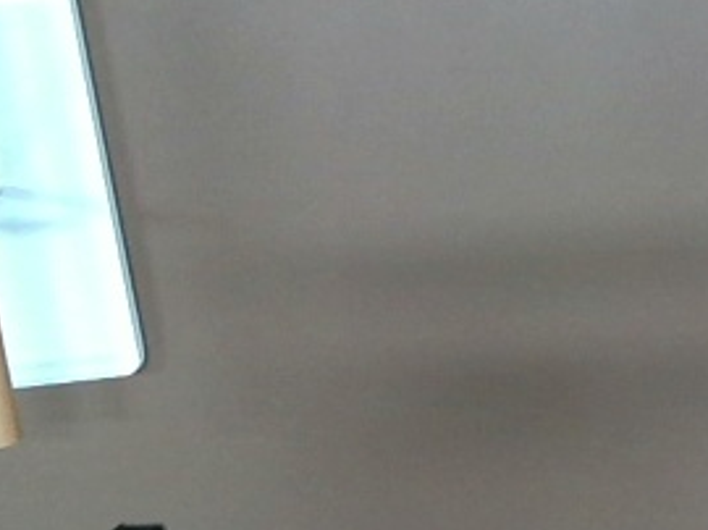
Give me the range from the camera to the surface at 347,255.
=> roughly 0.604 metres
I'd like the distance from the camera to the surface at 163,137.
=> roughly 0.610 metres
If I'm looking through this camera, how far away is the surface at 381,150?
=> roughly 0.585 metres
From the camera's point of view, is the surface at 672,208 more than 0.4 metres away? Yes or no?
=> yes
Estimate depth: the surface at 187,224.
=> roughly 0.620 metres
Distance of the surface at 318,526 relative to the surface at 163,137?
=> roughly 0.252 metres
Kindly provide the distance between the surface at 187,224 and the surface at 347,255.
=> roughly 0.096 metres
